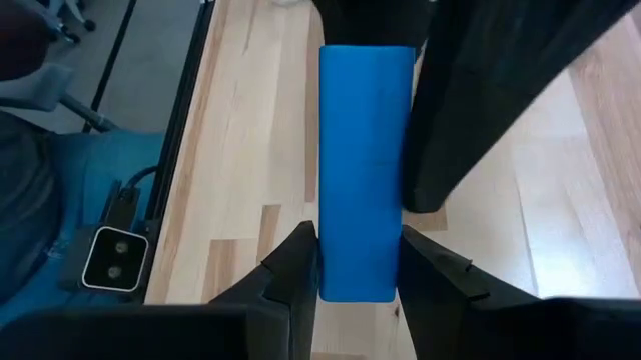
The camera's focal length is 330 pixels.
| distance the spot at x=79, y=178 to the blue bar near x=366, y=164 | 0.719 metres. |
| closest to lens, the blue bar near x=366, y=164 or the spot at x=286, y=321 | The spot at x=286, y=321. |
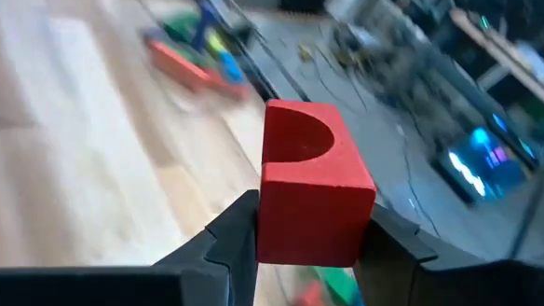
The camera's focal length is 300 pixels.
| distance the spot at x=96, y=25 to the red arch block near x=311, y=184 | 0.510 metres. |
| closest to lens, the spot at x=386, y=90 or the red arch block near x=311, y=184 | The red arch block near x=311, y=184. |
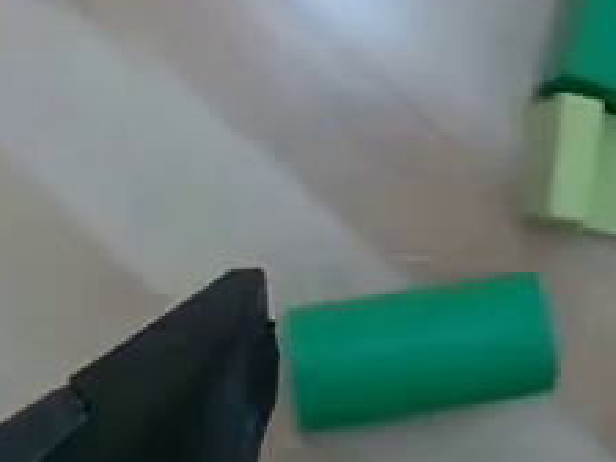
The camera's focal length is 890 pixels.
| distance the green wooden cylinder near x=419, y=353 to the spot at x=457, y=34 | 0.086 metres. |
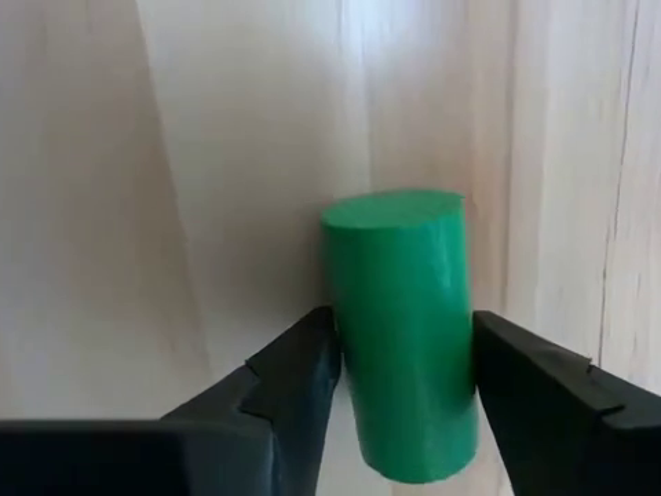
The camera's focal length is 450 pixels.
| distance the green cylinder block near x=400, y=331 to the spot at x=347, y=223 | 0.024 metres. |
